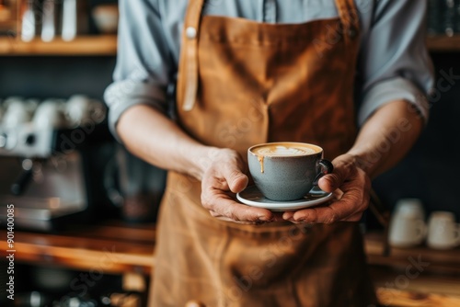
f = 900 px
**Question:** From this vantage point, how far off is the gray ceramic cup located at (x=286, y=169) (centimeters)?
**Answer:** About 132.9 cm.

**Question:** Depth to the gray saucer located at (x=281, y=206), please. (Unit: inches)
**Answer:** About 50.0 in.

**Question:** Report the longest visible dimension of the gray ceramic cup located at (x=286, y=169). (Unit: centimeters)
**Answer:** About 12.3 cm.

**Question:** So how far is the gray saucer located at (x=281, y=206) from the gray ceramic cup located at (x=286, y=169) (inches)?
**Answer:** About 3.1 in.

